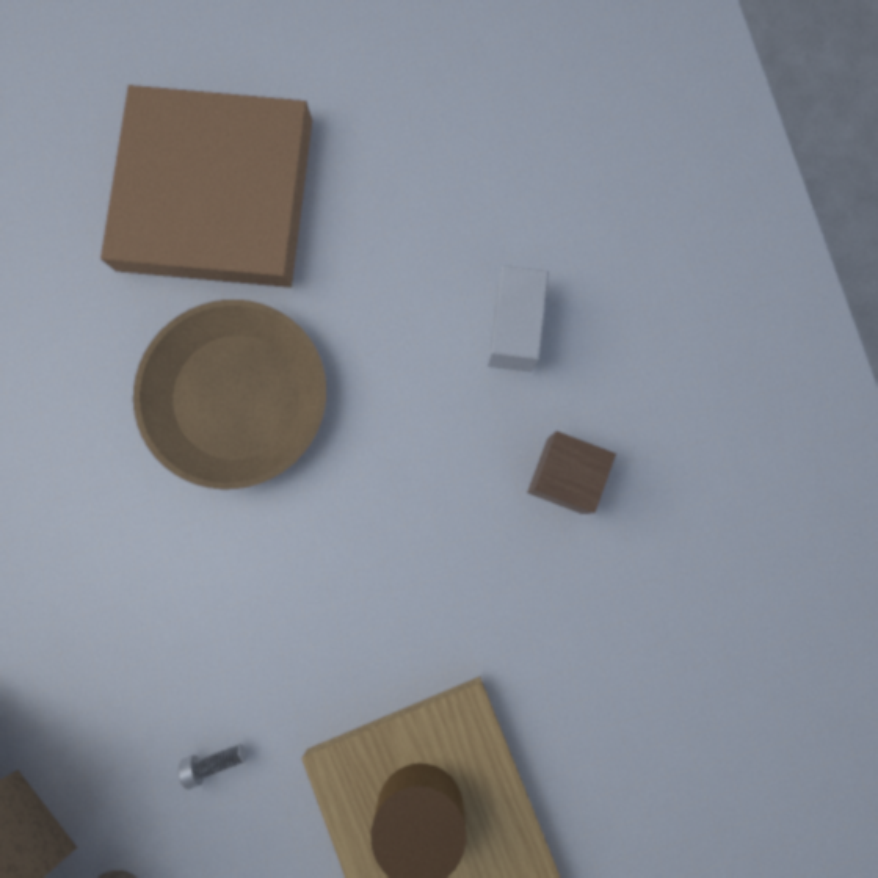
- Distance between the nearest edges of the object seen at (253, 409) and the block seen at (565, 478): 14.2 cm
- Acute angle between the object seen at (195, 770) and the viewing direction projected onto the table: 70 deg
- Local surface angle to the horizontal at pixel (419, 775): 90 deg
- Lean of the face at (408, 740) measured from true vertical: 90 deg
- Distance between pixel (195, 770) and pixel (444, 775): 15.5 cm
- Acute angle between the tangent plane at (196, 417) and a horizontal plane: 0 deg
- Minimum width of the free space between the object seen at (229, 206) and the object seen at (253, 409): 1.7 cm
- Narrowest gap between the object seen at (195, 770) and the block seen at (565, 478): 24.2 cm
